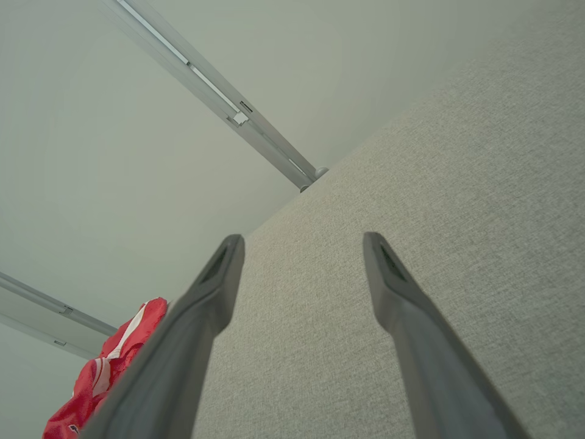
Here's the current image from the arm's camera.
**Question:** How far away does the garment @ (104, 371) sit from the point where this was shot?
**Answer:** Approximately 0.530 metres

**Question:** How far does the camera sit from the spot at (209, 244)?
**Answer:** Approximately 0.944 metres

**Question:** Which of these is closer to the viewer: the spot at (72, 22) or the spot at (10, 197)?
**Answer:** The spot at (72, 22)

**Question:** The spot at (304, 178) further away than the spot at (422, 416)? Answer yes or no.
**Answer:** Yes

